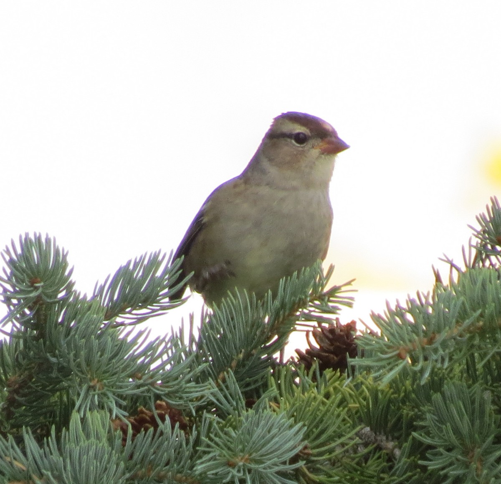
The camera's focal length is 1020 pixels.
### Is the width of the spruce branch at 140,289 above 70 millimetres? Return a boolean.
false

